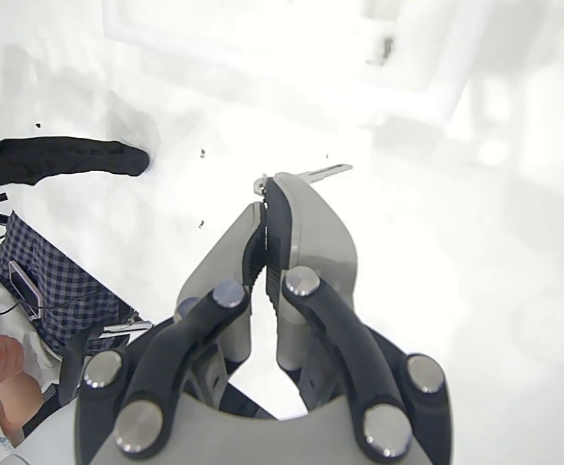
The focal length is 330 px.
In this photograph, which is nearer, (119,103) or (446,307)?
(446,307)

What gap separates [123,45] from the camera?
0.324 metres

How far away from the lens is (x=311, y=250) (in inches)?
3.91

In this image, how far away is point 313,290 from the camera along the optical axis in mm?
86

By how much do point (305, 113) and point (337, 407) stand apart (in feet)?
0.769

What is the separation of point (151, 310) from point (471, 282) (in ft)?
1.361

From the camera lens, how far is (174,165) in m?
0.354

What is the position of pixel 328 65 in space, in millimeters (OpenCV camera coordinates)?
(29, -110, 205)

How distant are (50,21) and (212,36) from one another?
0.293 meters

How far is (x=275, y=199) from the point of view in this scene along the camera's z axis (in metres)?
0.113

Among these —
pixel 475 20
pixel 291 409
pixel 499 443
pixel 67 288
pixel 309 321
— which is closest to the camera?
pixel 309 321

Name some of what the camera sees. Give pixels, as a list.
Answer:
- key (326, 170)

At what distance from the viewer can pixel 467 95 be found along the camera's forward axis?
20.3cm

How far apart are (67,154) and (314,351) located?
318 mm

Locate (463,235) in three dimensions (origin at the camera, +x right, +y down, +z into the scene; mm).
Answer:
(131, 2, 240)

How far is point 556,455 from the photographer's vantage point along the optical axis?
10.64 inches

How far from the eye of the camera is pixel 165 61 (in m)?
0.306

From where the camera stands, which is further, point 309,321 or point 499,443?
point 499,443
